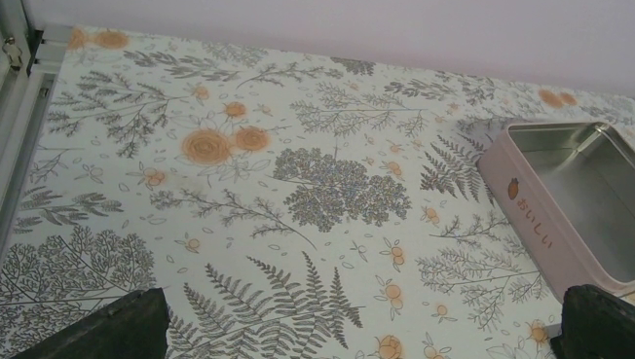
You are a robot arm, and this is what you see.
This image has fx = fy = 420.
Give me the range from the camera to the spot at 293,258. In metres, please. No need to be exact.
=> 0.33m
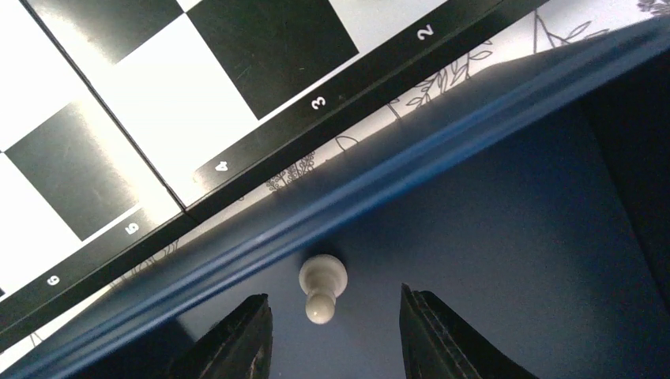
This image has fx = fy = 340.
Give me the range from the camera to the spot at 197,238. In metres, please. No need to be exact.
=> 0.11m
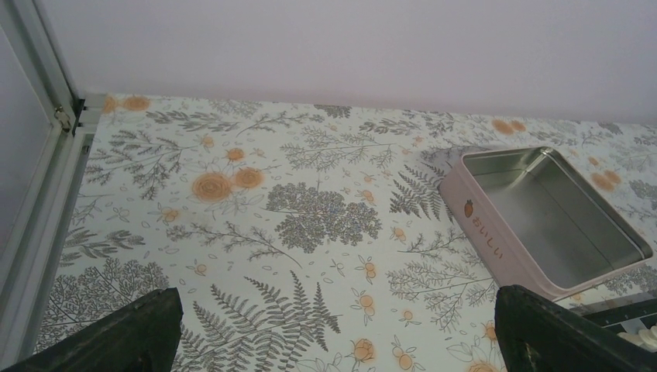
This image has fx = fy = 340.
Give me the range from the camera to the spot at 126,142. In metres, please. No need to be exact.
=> 0.37m
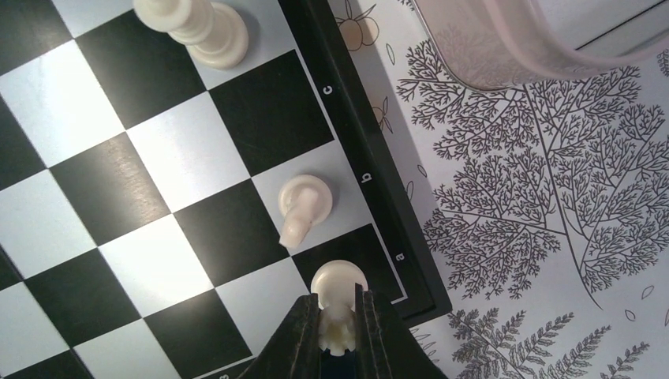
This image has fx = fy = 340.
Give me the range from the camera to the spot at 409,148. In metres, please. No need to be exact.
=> 0.13m
